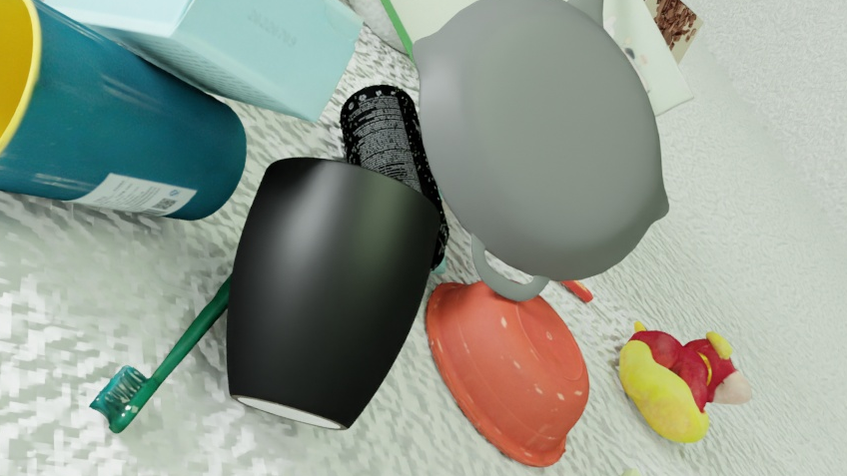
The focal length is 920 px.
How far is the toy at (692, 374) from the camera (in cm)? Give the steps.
Endpoints: (621, 384), (749, 384)
Physical size ≈ 10.4 cm
Size in pixels = 749 − 621 = 128 px
Depth = focal length × physical size ÷ size in pixels = 920 × 10.4 ÷ 128 = 74.8 cm
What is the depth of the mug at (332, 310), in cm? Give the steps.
Endpoints: (361, 166), (278, 416)
Physical size ≈ 11.9 cm
Size in pixels = √((361 − 278)² + (416 − 166)²) = 263 px
Depth = focal length × physical size ÷ size in pixels = 920 × 11.9 ÷ 263 = 41.6 cm
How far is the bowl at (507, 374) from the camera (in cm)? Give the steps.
Endpoints: (447, 283), (553, 464)
Physical size ≈ 13.1 cm
Size in pixels = √((553 − 447)² + (464 − 283)²) = 210 px
Depth = focal length × physical size ÷ size in pixels = 920 × 13.1 ÷ 210 = 57.4 cm
